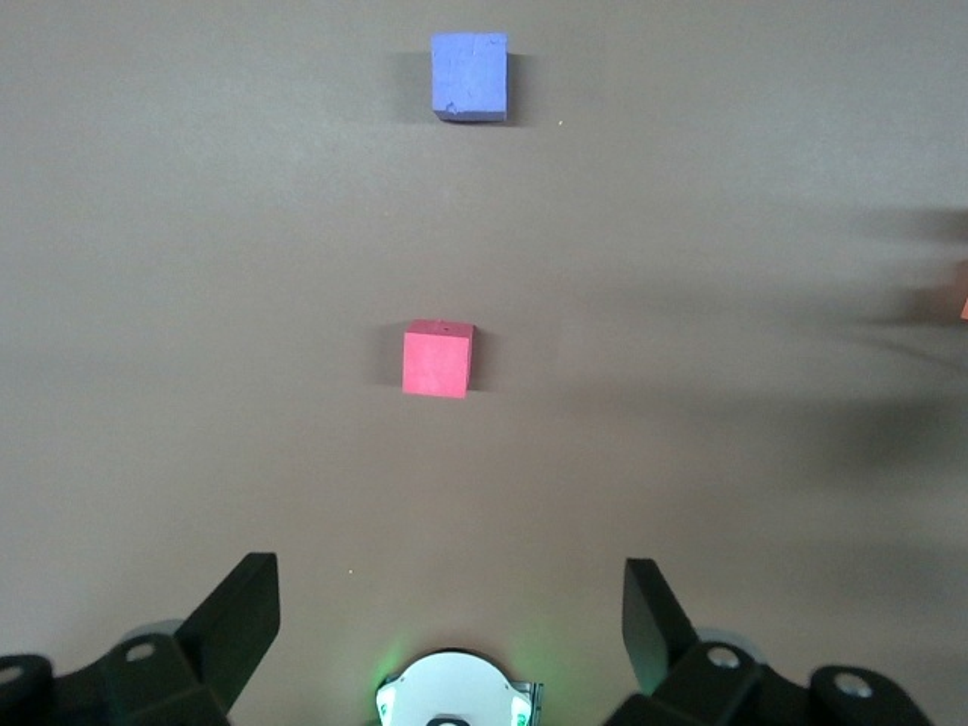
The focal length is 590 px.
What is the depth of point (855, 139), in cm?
53.5
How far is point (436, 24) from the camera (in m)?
0.519
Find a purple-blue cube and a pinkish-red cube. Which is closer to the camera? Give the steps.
Purple-blue cube: pixel (469, 61), depth ~ 47.3 cm
Pinkish-red cube: pixel (434, 344), depth ~ 54.0 cm
Comparison: 47.3 < 54.0
Closer: purple-blue cube
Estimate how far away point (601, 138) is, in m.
0.542
